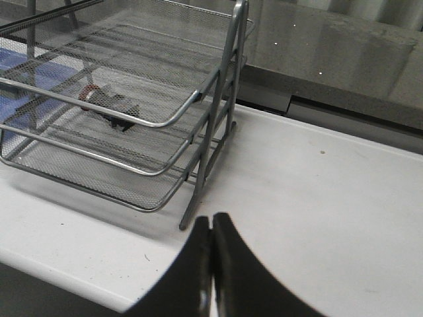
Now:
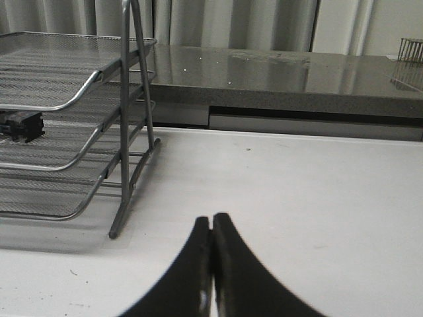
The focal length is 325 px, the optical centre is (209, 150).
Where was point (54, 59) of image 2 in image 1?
[152, 30]
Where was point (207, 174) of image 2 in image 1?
[276, 175]
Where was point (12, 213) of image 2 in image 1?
[105, 195]
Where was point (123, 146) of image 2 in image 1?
[205, 148]
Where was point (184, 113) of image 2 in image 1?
[264, 97]
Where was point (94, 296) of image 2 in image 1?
hidden
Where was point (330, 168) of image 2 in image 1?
[406, 195]
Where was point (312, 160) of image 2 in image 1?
[388, 181]
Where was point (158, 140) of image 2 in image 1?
[234, 123]
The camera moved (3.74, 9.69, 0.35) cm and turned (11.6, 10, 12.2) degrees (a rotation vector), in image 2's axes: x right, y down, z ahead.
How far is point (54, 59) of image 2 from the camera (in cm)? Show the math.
In image 1: (152, 30)
Lens distortion: small
Corrected for the turn = (152, 30) rotated by (-11.6, -10, -12.2) degrees = (78, 116)
Disparity in y = 116 - 59 = 57 px
Pixels from centre = 116 - 150 = -34 px
Depth = (focal length · move down - pixels from centre · move ahead) / disparity = (325 · 9.69 - (-34) · 0.35) / 57 = (3149.25 - (-11.9)) / 57 = 3161.15 / 57 = 55.5 cm
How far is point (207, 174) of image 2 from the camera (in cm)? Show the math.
In image 1: (276, 175)
Lens distortion: small
Corrected for the turn = (276, 175) rotated by (-11.6, -10, -12.2) degrees = (231, 232)
Disparity in y = 232 - 174 = 58 px
Pixels from centre = 232 - 150 = 82 px
Depth = (focal length · move down - pixels from centre · move ahead) / disparity = (325 · 9.69 - 82 · 0.35) / 58 = (3149.25 - 28.7) / 58 = 3120.55 / 58 = 53.8 cm
